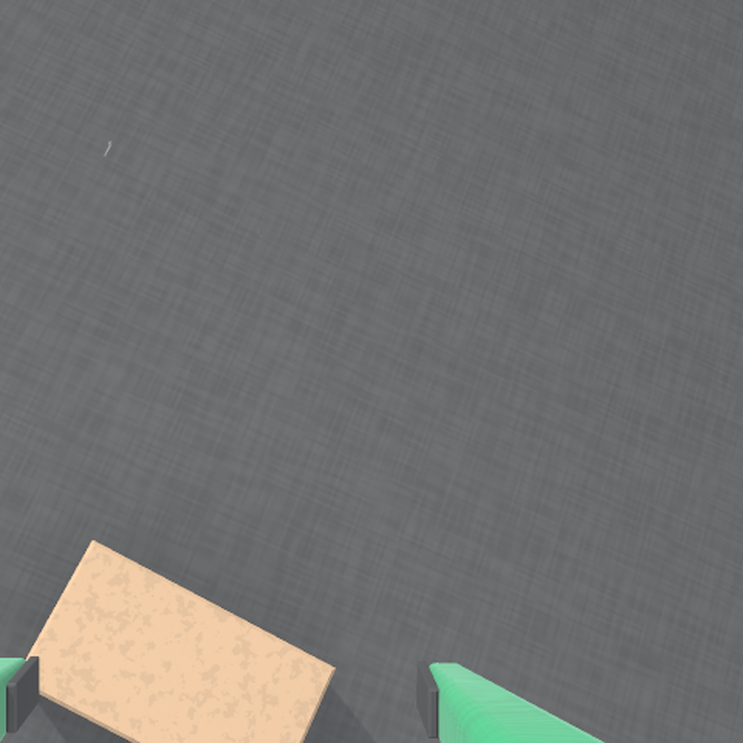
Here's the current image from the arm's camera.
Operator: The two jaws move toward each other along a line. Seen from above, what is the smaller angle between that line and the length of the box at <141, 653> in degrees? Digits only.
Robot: 26
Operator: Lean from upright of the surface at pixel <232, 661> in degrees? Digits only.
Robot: 90
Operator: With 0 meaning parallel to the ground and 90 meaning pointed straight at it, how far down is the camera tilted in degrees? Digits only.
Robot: 67
